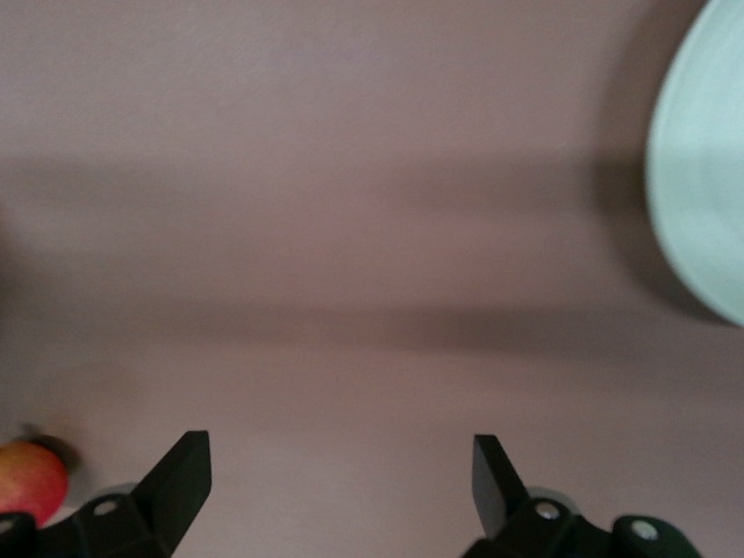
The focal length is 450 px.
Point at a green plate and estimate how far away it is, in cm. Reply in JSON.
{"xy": [695, 142], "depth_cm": 22.9}
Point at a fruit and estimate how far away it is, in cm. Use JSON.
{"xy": [31, 471], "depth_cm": 34.5}
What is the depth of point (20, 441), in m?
0.383
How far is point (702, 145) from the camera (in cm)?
23.0
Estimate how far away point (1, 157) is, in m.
0.292
